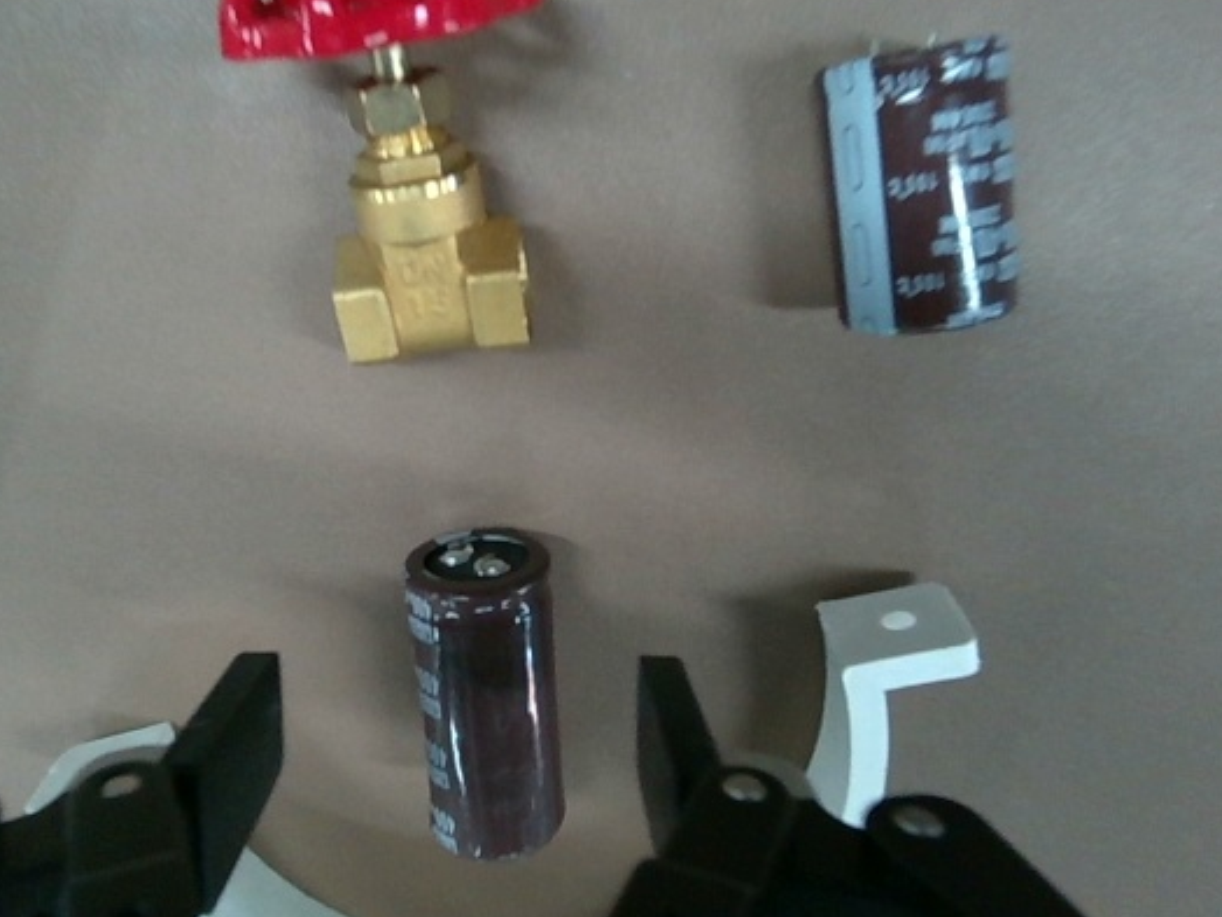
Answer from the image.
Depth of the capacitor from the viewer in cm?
17.6 cm
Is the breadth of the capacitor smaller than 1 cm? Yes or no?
no
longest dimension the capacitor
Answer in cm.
6.7 cm
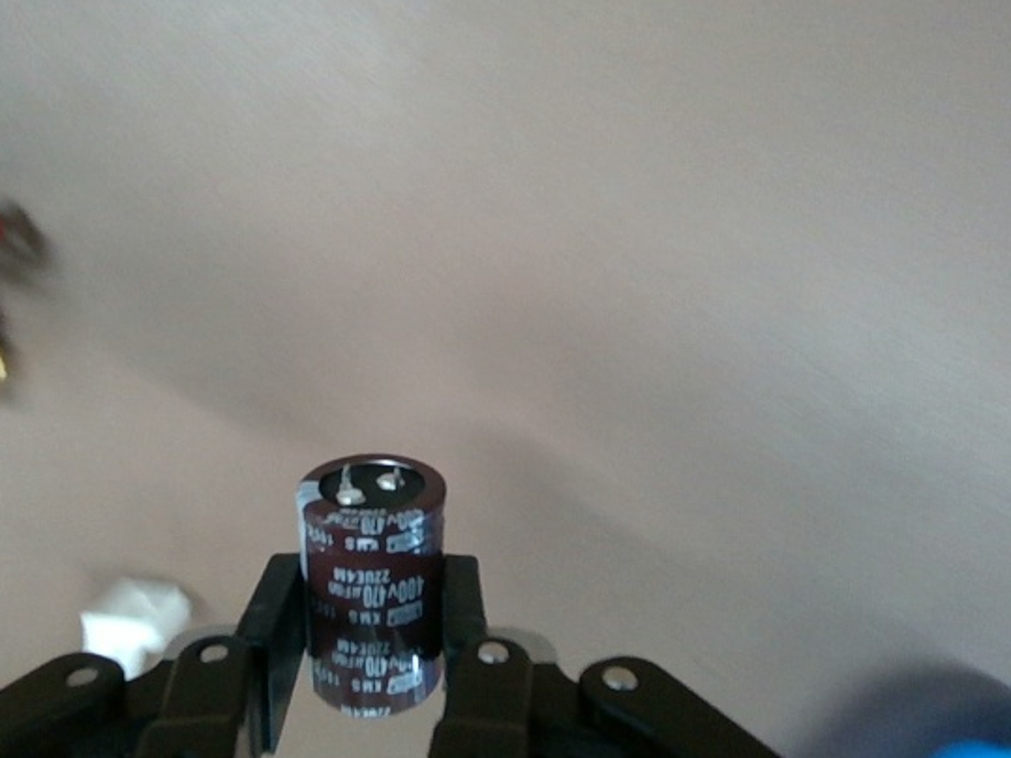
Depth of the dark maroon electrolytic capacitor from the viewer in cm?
13.6 cm
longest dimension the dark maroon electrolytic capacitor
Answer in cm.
5.2 cm
